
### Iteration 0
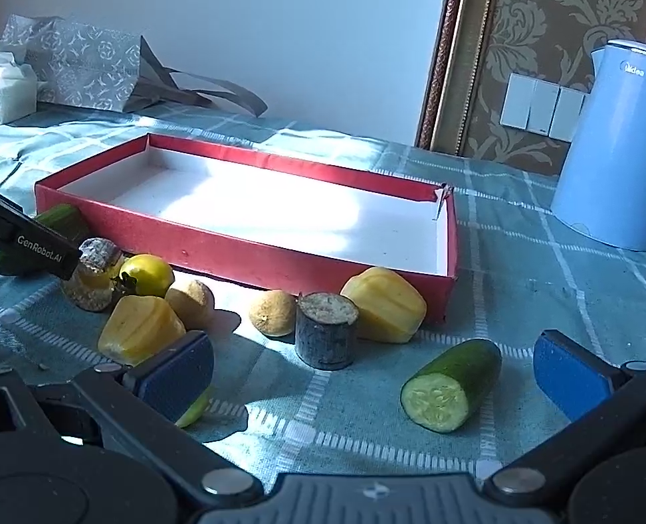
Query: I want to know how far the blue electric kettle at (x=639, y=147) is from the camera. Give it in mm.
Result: 456
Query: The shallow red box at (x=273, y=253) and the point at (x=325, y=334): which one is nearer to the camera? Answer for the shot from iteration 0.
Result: point at (x=325, y=334)

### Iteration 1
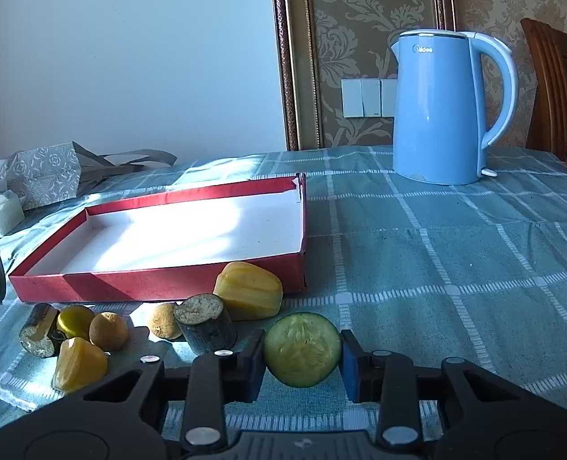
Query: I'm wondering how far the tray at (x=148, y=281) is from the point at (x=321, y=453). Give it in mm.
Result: 235
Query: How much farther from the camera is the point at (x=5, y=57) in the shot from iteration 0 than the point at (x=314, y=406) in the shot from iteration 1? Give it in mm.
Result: 388
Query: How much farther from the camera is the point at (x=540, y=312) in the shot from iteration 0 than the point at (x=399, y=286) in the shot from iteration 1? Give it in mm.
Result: 94

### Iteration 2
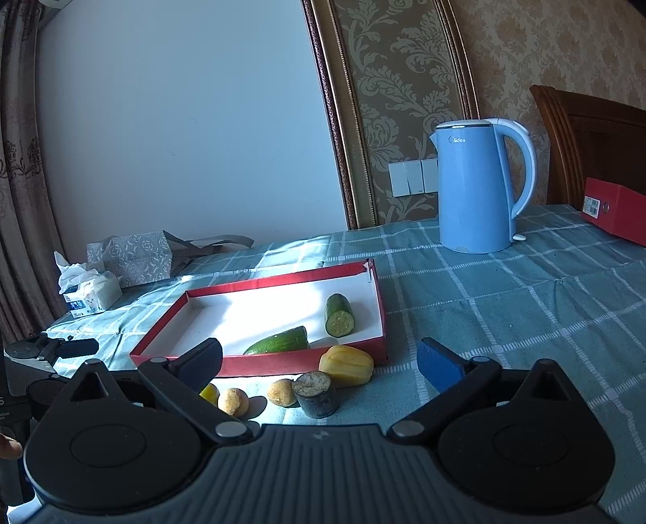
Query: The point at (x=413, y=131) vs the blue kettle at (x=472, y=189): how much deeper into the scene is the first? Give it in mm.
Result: 246

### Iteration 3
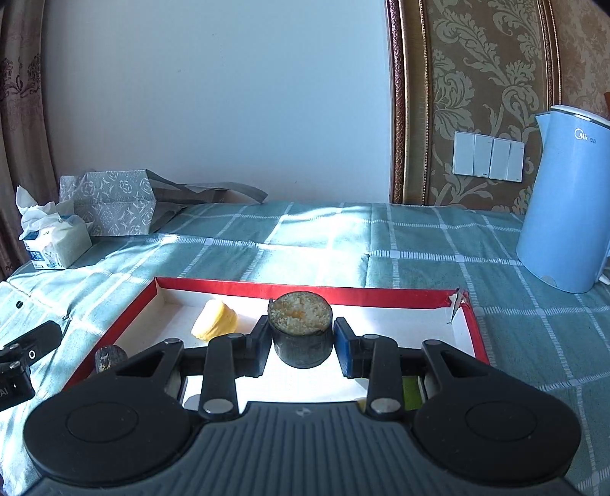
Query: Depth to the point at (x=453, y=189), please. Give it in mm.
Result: 532
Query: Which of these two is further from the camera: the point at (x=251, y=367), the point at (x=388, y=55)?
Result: point at (x=388, y=55)
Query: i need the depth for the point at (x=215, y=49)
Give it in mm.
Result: 545
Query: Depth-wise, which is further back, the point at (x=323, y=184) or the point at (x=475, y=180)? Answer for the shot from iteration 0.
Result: point at (x=475, y=180)
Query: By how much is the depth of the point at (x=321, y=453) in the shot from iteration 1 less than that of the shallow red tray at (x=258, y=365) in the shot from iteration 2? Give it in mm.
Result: 247
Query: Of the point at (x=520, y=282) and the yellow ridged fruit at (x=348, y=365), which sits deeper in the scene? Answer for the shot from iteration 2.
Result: point at (x=520, y=282)
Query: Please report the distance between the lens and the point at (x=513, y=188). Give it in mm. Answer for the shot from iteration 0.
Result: 614
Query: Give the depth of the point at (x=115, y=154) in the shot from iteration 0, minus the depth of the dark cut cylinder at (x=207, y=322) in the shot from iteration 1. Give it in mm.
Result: 241
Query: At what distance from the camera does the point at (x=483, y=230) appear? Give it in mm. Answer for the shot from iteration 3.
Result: 397
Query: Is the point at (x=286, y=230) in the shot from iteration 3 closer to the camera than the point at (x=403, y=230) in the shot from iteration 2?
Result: Yes.
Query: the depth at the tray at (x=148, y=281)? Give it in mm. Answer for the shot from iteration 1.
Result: 254
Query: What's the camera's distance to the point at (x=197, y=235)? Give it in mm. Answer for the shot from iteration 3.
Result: 446
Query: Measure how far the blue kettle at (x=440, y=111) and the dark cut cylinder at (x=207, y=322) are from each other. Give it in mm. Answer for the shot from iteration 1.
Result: 417
